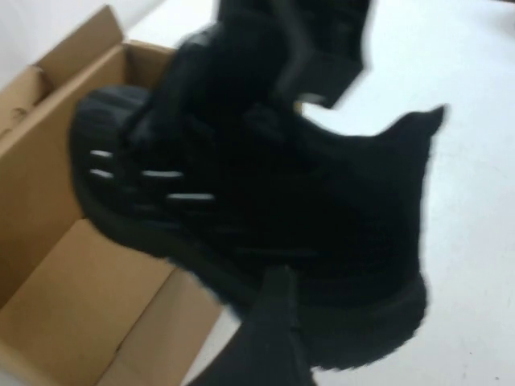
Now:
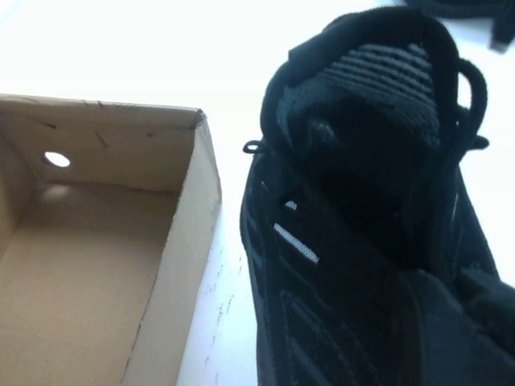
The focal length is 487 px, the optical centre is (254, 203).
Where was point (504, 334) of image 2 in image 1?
on the gripper
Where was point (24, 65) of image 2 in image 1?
[167, 38]
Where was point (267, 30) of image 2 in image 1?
[386, 40]
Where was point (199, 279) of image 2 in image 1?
hidden
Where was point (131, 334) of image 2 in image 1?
hidden
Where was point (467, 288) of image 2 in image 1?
on the gripper
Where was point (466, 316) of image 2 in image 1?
on the gripper
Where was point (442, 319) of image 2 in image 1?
on the gripper
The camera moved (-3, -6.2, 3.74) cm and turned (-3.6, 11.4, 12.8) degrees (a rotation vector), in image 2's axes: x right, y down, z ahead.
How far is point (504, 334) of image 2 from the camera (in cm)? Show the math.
Same point in image 1: it moves with the camera, so can't triangulate
Depth ~ 8.1 cm
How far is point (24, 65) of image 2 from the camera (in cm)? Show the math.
Same point in image 1: (167, 38)
Lens distortion: small
Without the rotation = (167, 38) rotated by (3.6, -11.4, -12.8) degrees = (17, 28)
Parallax in y = 28 - 65 = -37 px
Pixels from centre = 28 - 203 = -175 px
Depth = (focal length * move down - pixels from centre * move ahead) / parallax = (487 * (-6.2) - (-175) * 3.74) / (-37) = (-3019.4 - (-654.5)) / (-37) = -2364.9 / (-37) = 63.9 cm
